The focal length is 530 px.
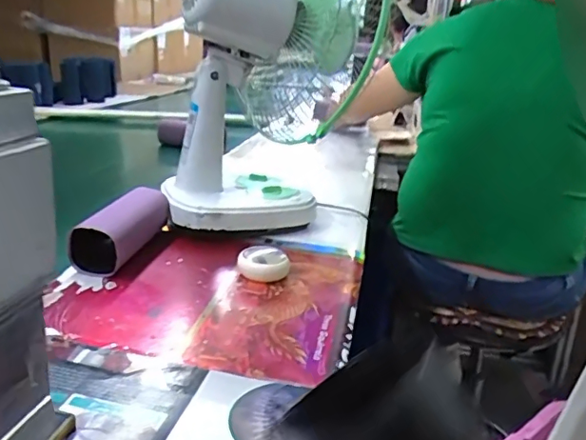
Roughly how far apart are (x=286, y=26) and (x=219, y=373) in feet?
2.535

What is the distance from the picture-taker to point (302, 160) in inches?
57.55

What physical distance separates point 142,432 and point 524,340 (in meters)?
0.860

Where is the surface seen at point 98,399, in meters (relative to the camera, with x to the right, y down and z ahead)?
(-0.156, 0.143, 0.428)

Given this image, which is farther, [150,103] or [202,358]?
[150,103]

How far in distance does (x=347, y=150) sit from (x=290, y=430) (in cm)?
122.9

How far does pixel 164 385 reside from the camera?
452mm

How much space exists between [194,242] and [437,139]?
0.535m

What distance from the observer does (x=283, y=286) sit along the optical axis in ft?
2.104

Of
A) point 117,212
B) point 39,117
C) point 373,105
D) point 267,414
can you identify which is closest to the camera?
point 267,414

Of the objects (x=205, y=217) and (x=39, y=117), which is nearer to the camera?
(x=205, y=217)

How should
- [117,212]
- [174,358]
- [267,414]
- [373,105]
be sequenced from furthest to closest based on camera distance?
[373,105], [117,212], [174,358], [267,414]

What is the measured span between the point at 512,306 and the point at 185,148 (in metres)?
0.689

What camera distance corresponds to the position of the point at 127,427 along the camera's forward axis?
0.403 meters

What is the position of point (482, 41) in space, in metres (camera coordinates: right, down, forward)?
(0.367, -0.345, 1.034)

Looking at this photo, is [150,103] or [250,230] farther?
[150,103]

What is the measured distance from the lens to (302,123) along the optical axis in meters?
0.913

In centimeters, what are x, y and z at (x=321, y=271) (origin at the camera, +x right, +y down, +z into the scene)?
(3.6, 6.6, 68.5)

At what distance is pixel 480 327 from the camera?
3.384ft

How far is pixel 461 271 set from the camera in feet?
3.355

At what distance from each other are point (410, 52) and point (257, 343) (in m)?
0.774

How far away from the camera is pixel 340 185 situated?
159.0 cm

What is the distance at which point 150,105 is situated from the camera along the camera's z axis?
2.325 m
